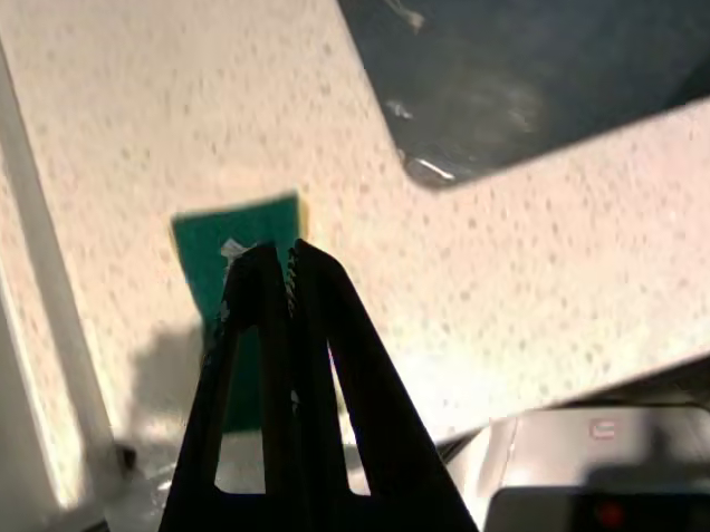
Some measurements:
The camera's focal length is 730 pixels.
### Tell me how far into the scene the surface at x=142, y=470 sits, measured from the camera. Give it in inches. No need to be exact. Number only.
12

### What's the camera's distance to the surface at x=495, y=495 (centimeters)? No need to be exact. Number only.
92

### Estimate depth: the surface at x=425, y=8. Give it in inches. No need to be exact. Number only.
23

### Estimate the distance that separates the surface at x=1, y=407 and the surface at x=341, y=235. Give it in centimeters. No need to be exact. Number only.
16

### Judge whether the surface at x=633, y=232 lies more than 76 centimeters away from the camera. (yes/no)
No

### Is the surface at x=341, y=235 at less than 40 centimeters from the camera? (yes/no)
Yes

